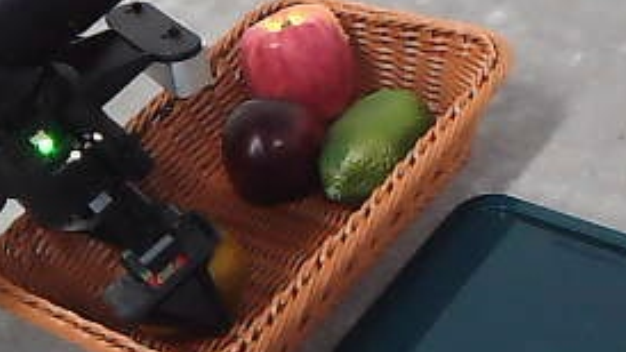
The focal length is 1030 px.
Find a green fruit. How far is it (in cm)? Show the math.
Position in the image: (375, 140)
Opposite edges: (325, 192), (411, 91)
Size in pixels = √((411 - 325)² + (192 - 91)²) = 133 px
Real size ≈ 7.6 cm
Distance = focal length × real size / size in pixels = 1030 × 7.6 / 133 = 58.9 cm
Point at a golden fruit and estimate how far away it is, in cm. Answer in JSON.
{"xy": [227, 266], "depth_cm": 54.8}
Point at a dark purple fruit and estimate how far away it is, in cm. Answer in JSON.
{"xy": [275, 145], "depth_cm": 58.1}
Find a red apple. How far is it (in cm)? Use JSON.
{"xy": [298, 56], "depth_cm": 61.5}
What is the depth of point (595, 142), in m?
0.619
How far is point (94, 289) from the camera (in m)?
0.600
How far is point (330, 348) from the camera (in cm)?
55.1
